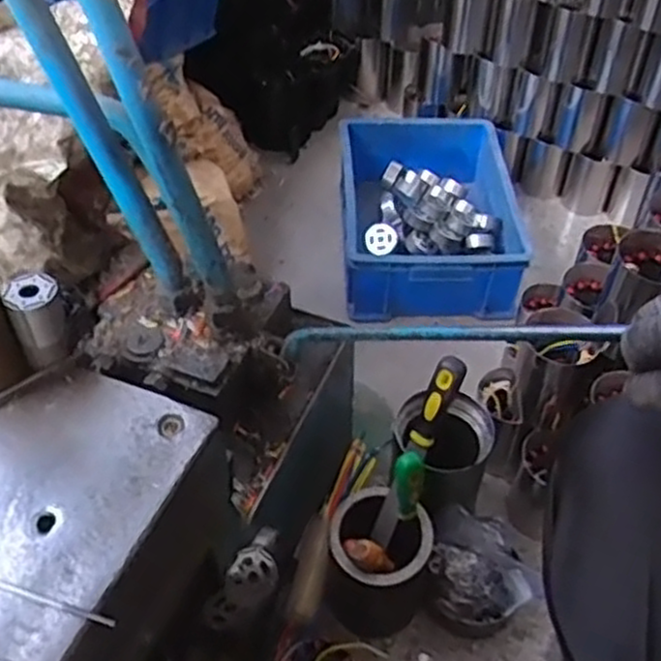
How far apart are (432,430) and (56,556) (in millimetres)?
410

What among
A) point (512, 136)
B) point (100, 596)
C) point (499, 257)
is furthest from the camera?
point (512, 136)

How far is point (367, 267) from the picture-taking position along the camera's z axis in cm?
116.0

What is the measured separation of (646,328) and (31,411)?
43.9 cm

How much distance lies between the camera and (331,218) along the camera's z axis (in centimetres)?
149.1

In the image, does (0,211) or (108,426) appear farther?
(0,211)

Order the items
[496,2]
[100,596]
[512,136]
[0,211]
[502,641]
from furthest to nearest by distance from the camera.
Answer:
[512,136]
[496,2]
[502,641]
[0,211]
[100,596]

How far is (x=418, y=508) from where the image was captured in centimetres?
83.2

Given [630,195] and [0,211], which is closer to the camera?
[0,211]

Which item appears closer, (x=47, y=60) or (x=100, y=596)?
(x=100, y=596)

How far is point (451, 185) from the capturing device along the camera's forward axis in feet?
4.175

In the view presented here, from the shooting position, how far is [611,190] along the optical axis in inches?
55.43

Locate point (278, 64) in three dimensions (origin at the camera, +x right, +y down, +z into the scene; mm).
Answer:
(-109, -561, 1542)

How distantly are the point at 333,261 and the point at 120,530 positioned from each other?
0.907 metres

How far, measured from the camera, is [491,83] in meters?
1.400

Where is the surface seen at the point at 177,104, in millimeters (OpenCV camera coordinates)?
(-241, -360, 1176)

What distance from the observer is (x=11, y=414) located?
22.64 inches

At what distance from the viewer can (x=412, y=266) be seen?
1143 millimetres

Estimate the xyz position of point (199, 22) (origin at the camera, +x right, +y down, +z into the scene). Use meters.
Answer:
(-0.235, -0.557, 1.329)

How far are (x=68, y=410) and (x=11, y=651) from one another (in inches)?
6.80

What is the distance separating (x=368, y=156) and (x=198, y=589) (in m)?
0.947

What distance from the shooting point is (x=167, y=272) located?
0.713 meters

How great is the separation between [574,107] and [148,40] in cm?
77.4
